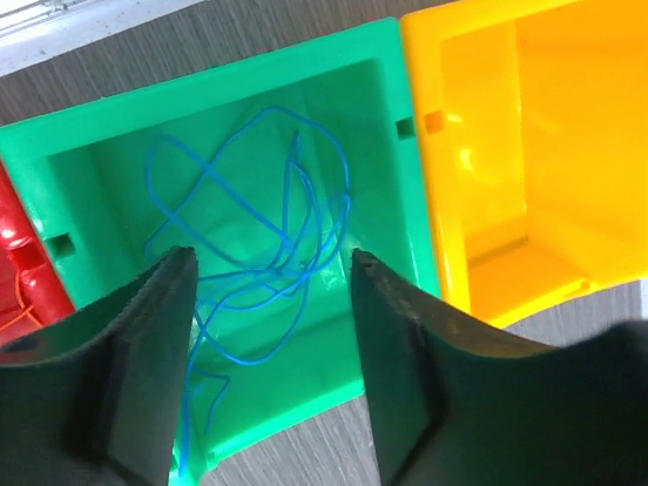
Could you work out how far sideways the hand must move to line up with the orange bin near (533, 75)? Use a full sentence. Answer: With respect to the gripper tips, the lateral displacement of the orange bin near (533, 75) is 0.134 m right.
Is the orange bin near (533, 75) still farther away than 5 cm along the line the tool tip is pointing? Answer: yes
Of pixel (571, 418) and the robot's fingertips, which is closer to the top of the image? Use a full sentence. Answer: The robot's fingertips are nearer the top of the image than pixel (571, 418).
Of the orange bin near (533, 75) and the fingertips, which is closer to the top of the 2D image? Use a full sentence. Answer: The orange bin near (533, 75) is closer to the top edge than the fingertips.
